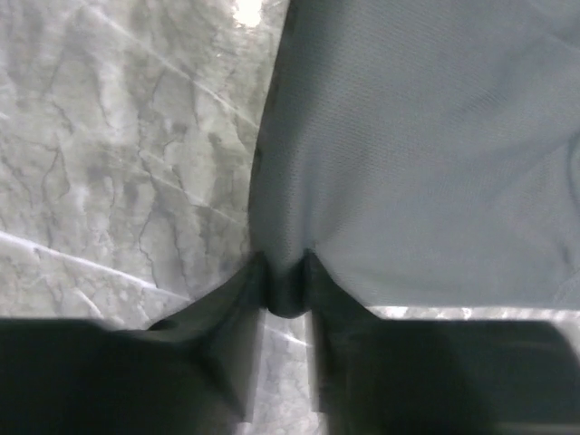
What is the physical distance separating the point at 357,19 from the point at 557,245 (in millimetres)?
158

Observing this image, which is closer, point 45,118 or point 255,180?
point 45,118

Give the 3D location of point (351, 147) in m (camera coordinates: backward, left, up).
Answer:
(-0.134, -0.020, 0.026)

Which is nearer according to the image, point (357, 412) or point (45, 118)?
point (357, 412)

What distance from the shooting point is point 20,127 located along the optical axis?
0.108 m

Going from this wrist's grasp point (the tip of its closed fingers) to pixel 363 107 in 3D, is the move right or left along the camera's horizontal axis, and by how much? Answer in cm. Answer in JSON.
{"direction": "right", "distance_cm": 3.0}

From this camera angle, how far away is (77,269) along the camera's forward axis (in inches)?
5.11

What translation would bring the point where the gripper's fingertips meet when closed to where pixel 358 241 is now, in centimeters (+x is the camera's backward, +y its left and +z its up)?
(-0.2, -3.1, 0.8)

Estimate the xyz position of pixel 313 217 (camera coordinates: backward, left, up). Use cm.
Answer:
(-14.1, -0.6, -0.1)

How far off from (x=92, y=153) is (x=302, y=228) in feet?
0.255

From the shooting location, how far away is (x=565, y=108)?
0.148 meters

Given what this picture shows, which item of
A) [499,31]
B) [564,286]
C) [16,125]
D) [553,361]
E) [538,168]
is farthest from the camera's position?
[564,286]

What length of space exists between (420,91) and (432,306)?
0.366ft

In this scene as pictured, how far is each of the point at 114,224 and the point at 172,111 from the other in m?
0.046

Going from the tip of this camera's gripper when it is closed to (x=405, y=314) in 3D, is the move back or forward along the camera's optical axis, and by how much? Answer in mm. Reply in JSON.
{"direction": "forward", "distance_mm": 35}

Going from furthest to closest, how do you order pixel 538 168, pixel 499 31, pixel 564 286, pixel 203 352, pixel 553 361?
pixel 564 286 → pixel 538 168 → pixel 499 31 → pixel 203 352 → pixel 553 361

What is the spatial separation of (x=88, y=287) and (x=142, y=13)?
98mm

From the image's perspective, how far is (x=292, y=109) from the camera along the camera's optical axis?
12.5 cm

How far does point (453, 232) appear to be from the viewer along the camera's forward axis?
16.4cm

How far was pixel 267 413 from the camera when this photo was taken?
0.189 m

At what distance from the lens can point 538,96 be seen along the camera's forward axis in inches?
5.59

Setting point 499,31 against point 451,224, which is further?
point 451,224

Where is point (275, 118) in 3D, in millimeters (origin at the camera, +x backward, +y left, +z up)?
(-127, 8, 35)

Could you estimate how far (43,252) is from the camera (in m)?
0.124

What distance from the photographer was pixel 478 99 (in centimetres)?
13.7

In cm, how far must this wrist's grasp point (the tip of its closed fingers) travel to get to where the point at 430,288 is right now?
8.0
